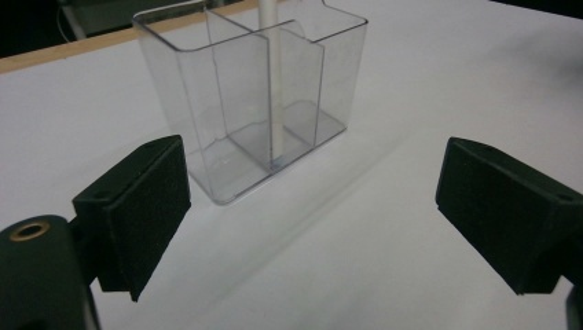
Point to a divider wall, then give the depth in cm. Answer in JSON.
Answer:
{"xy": [274, 103], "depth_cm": 17.3}

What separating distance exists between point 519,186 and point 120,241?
9.2 centimetres

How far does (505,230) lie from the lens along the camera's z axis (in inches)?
2.94

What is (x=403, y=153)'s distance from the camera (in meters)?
0.232

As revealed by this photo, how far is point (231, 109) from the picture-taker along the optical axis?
15.4 centimetres

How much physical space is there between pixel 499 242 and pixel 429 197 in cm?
13.0

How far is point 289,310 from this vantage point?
0.148 metres

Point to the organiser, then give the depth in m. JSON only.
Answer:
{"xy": [255, 96], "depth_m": 0.160}

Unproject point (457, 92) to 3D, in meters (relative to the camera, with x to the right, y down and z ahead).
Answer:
(0.165, -0.072, 0.297)

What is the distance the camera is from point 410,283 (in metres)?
0.157

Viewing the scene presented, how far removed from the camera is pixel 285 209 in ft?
0.630

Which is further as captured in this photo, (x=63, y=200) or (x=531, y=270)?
(x=63, y=200)

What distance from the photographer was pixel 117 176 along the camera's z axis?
0.071 m

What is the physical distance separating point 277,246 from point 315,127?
8.9cm

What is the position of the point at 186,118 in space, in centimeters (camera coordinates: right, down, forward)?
(-5.4, -2.4, 15.3)

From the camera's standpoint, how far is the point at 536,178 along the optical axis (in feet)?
0.231

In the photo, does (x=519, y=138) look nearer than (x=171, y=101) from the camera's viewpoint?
No

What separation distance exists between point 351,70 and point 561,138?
7.53 inches
